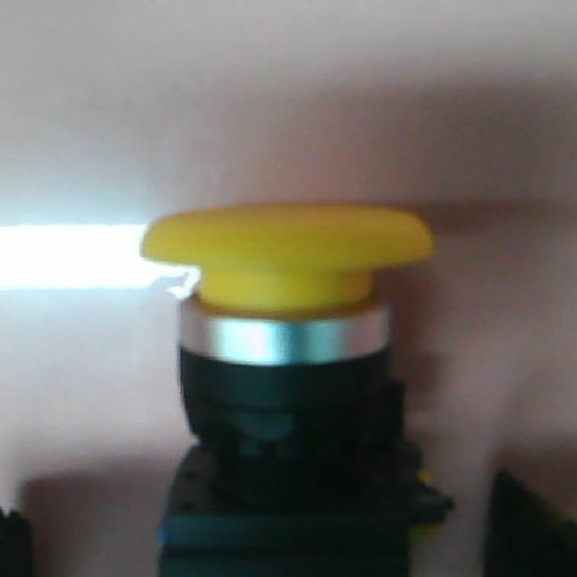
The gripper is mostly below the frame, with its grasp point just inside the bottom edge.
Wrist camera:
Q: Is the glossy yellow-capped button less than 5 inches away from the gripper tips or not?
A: Yes.
